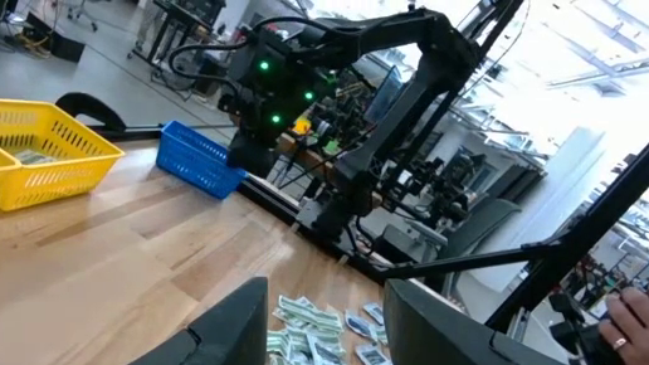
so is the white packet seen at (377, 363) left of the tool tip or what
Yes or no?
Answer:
No
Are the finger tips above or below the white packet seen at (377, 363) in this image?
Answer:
Above
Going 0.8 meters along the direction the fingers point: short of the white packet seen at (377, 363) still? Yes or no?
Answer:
No
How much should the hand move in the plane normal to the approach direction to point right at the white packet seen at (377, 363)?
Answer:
0.097 meters to the right; 0.266 meters down
